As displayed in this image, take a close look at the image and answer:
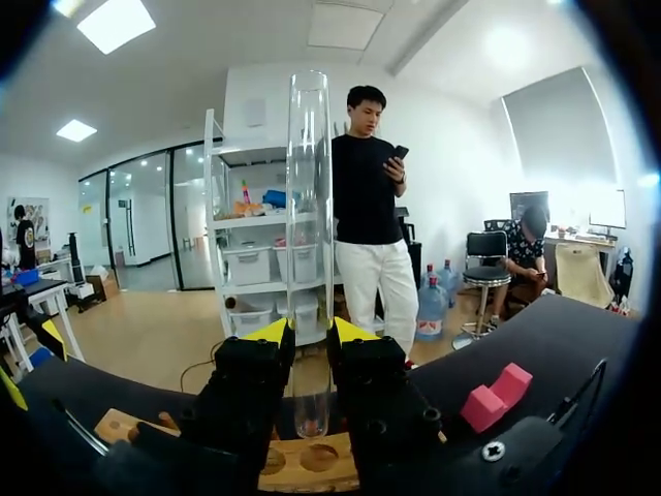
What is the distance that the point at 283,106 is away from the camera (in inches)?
65.85

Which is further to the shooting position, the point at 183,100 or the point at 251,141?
the point at 183,100

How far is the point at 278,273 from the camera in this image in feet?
4.561

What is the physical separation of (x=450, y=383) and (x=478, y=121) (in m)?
3.013

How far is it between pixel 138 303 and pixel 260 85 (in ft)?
10.410

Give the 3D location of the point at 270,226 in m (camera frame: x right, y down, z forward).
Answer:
(-0.379, -0.112, 1.743)

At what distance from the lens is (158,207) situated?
120.18 inches

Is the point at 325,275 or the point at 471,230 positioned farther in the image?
the point at 471,230

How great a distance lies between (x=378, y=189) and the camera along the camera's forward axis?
1020 mm

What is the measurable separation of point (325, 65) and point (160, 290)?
12.693 feet

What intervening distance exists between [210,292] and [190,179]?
5.736ft

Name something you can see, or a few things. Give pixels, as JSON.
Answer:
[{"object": "wooden rack", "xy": [309, 465]}]

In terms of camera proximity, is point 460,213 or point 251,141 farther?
point 460,213

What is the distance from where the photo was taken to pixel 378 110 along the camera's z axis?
3.107 feet

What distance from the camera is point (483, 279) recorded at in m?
1.021

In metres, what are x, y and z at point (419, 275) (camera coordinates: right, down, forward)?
(0.843, 0.285, 1.638)

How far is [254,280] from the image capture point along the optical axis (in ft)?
4.296

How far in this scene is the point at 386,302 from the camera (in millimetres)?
1113
